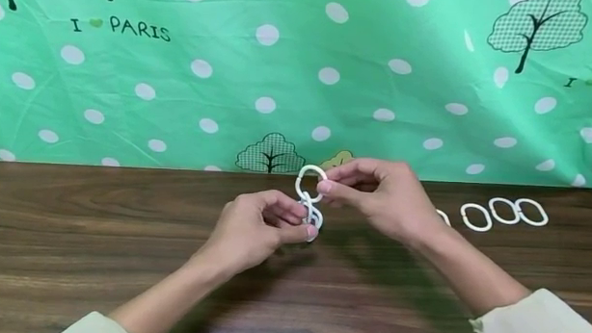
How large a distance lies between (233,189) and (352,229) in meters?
0.189

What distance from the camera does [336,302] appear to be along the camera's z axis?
52.5 cm

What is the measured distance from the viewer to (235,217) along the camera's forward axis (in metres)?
0.476

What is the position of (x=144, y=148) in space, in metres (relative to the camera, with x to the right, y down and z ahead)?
(-0.225, -0.030, 0.658)

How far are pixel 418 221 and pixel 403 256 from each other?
16.0cm

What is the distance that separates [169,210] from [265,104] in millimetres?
212

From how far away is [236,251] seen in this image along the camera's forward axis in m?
0.444

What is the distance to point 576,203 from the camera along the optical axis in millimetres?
685

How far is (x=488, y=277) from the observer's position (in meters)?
0.399

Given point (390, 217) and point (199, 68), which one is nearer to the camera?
point (390, 217)

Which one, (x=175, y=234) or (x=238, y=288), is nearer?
(x=238, y=288)

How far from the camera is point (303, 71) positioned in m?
0.558

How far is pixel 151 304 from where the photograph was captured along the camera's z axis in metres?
0.393

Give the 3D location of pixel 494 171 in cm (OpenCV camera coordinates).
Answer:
(29.5, 0.9, 68.2)

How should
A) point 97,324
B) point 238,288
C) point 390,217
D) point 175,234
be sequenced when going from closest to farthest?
point 97,324 < point 390,217 < point 238,288 < point 175,234

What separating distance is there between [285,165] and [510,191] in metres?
0.361

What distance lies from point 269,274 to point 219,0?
355 millimetres

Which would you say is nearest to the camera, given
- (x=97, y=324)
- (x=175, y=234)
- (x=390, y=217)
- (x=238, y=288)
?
(x=97, y=324)

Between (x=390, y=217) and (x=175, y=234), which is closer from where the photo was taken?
(x=390, y=217)

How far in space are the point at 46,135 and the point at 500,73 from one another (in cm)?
61.2

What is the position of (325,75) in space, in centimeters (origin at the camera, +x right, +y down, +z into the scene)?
(3.6, -12.4, 56.1)

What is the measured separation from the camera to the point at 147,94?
0.586 meters

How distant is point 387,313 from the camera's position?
1.694 feet
